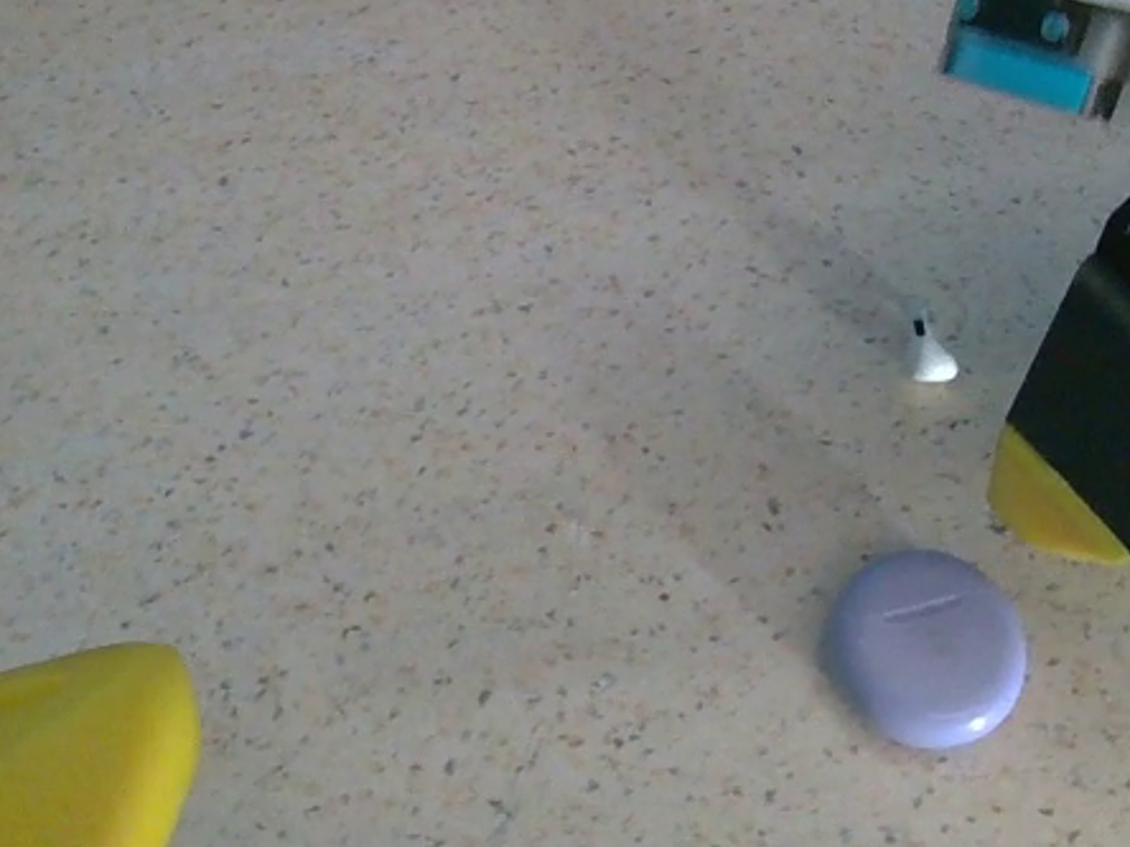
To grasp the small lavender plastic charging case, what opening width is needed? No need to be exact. about 5 cm
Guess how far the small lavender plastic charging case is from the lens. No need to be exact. about 24 cm
